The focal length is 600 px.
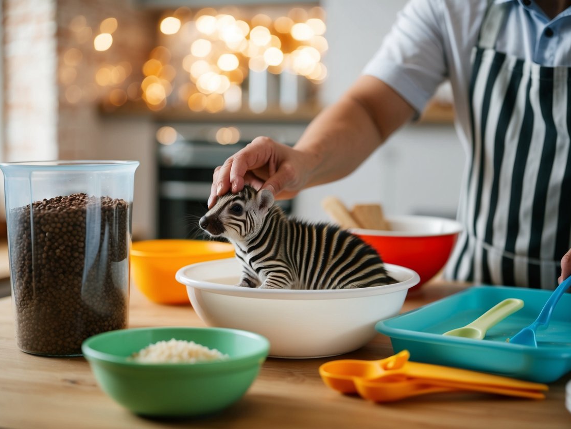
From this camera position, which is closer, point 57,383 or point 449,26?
point 57,383

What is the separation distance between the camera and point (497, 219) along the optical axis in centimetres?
139

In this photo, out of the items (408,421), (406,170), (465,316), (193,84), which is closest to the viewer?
(408,421)

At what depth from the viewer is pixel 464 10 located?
1.33 m

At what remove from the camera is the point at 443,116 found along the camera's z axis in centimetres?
326

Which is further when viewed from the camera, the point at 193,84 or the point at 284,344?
the point at 193,84

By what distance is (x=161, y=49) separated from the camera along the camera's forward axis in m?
4.55

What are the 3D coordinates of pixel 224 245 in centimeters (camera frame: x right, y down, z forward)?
(-13, 7, 129)

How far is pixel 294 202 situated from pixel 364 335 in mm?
2858

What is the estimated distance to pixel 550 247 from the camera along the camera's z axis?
4.30 feet

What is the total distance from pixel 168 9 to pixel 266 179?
11.7 ft

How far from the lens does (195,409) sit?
58 cm

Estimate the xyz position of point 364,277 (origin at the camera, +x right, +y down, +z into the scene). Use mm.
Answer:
(116, 91, 884)

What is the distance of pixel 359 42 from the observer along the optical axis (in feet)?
11.9

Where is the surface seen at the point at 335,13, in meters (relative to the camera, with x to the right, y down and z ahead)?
(0.30, -1.21, 3.64)

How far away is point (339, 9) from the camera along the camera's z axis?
3.64 meters

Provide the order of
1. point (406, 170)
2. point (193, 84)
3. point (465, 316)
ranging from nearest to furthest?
1. point (465, 316)
2. point (406, 170)
3. point (193, 84)

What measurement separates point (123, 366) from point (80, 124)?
3.35 meters

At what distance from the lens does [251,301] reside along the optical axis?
756 millimetres

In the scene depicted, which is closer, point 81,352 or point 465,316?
point 81,352

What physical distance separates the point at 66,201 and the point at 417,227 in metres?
0.88

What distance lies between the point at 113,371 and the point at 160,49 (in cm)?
428

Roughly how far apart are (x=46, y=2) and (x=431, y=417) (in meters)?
3.33
